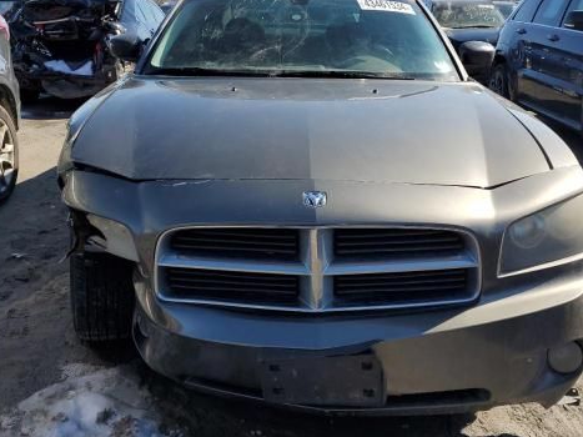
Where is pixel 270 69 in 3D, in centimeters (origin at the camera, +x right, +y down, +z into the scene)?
(-11, -75, 323)

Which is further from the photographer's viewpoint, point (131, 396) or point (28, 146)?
point (28, 146)

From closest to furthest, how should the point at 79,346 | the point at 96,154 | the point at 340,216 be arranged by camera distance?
1. the point at 340,216
2. the point at 96,154
3. the point at 79,346

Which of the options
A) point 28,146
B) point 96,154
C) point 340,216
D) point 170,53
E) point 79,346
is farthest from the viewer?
point 28,146

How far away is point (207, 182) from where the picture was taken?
2.06m

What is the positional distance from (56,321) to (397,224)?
191cm

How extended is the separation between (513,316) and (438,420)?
2.21ft

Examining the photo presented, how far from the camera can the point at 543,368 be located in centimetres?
206

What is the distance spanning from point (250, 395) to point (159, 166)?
806mm

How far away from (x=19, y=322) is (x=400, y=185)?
80.9 inches

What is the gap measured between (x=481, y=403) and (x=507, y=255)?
1.54ft

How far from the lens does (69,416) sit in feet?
7.67

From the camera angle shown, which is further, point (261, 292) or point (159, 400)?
point (159, 400)

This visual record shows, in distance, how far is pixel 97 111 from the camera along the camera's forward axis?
2684 mm

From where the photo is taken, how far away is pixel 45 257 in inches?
153

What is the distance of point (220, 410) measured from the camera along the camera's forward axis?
244cm

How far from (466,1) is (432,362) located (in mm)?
12312

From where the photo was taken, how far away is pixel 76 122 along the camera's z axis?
263 centimetres

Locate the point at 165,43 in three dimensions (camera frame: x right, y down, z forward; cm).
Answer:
(-69, -96, 351)

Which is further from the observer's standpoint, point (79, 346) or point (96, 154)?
point (79, 346)

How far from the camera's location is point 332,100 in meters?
2.74

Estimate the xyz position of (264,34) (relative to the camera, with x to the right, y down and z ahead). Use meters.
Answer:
(-0.15, -1.00, 3.46)

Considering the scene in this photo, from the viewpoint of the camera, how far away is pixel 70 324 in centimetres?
306
